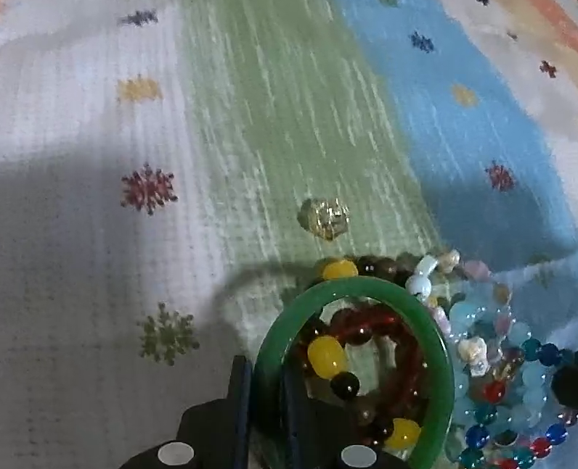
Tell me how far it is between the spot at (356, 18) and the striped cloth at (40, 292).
approximately 10.1 inches

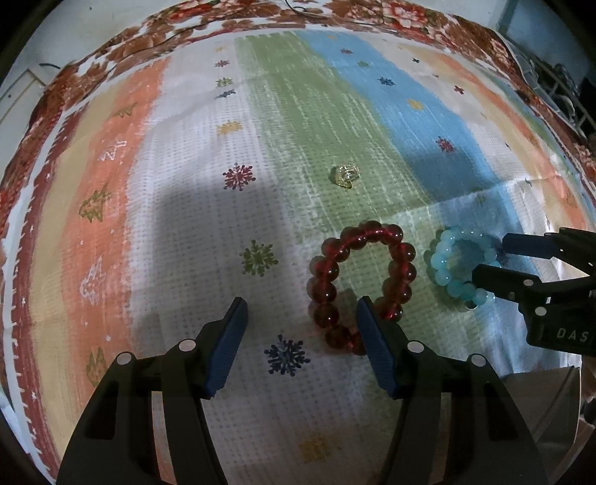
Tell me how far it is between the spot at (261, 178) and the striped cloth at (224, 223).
approximately 1.6 inches

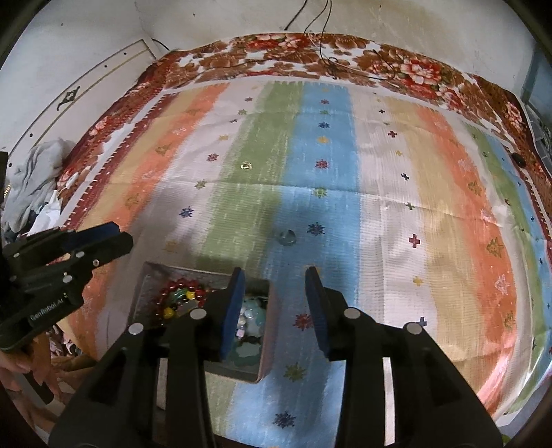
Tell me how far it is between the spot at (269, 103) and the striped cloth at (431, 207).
approximately 15.8 inches

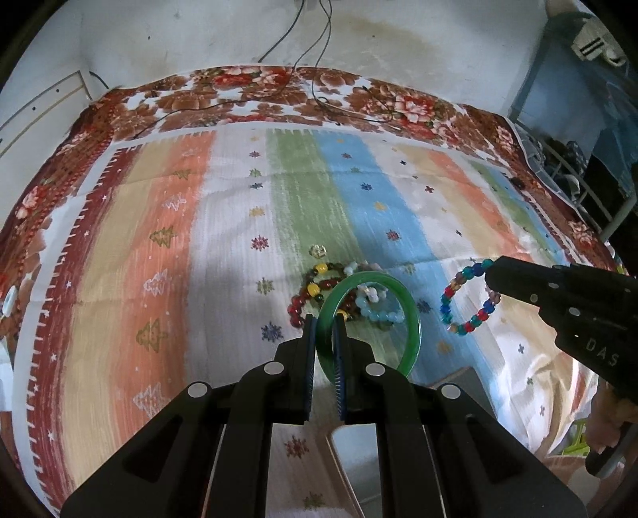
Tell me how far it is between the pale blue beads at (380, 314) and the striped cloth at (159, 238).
approximately 11.6 inches

